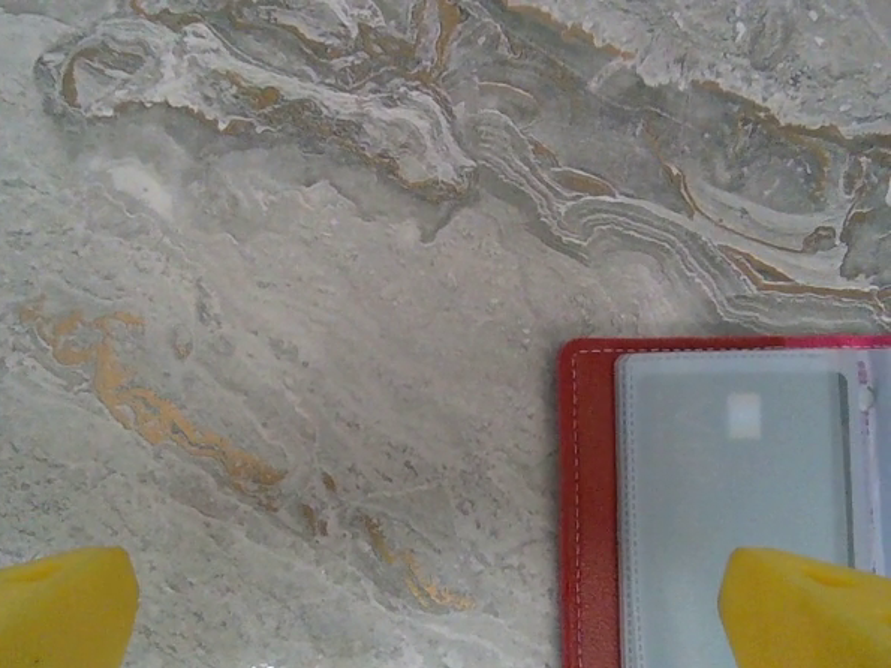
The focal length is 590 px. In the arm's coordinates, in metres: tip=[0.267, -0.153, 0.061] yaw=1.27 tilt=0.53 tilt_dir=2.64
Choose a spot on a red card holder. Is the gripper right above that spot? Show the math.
Red card holder: at (586, 363)
Going straight down, the gripper lands at: (404, 522)
Error right in the picture: about 0.042 m
Error up in the picture: about 0.038 m
Picture right, in the arm's axes = (cos(yaw), sin(yaw)) = (cos(1.27), sin(1.27)) = (0.296, 0.955)
Picture up, in the arm's axes = (-sin(yaw), cos(yaw)) = (-0.955, 0.296)
Move = error right * picture right + error up * picture up = 0.042 * (0.296, 0.955) + 0.038 * (-0.955, 0.296) = (-0.024, 0.051) m
New position = tip + move = (0.267, -0.153) + (-0.024, 0.051) = (0.243, -0.102) m
Length of the move = sqrt((-0.024)^2 + 0.051^2) = 0.056 m
Lined up (within 0.02 m)? 0.056 >= 0.02, so no
